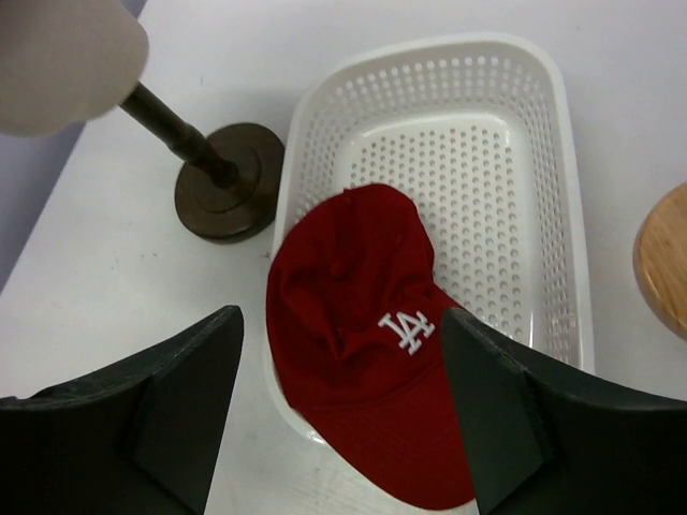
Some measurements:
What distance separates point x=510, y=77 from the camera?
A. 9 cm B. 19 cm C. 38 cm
C
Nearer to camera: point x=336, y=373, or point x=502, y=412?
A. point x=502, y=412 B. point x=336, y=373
A
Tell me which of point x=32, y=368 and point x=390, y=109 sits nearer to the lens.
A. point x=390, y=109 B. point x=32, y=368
A
